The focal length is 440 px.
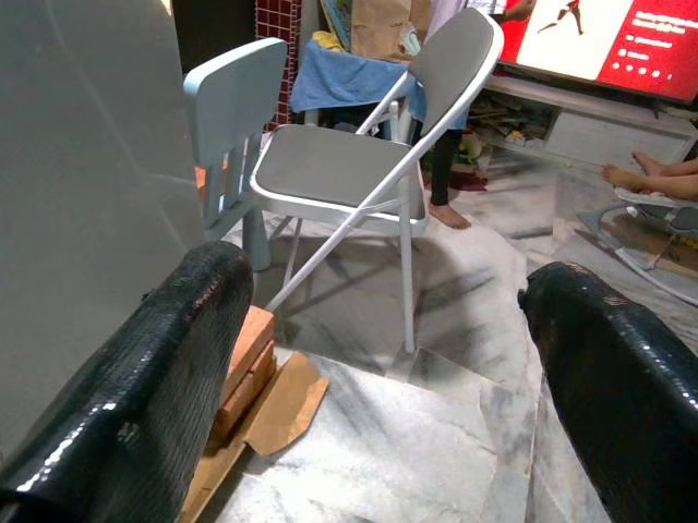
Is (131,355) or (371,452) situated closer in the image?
(131,355)

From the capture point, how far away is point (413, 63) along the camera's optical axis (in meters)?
1.068

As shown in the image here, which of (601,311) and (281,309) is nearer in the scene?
(601,311)

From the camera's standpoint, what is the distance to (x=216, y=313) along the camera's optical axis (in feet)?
0.259

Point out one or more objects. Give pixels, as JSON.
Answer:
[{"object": "small blue plastic chair", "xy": [235, 97]}]

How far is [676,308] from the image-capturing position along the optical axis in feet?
4.489

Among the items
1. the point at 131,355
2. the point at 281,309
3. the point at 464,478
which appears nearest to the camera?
the point at 131,355

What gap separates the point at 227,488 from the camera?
830mm

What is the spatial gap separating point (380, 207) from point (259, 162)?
0.305 m

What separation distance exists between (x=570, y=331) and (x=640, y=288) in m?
1.628

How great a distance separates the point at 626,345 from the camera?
0.226 ft

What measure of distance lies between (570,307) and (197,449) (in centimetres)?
7.3

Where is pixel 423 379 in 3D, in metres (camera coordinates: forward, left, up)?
(1.063, -0.182, -0.297)

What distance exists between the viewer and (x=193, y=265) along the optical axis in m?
0.082

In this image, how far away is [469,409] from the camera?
101.5 cm

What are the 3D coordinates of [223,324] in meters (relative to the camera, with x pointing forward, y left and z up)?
(0.083, 0.024, -0.013)

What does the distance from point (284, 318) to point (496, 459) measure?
0.598 metres

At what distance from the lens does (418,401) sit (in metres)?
1.015
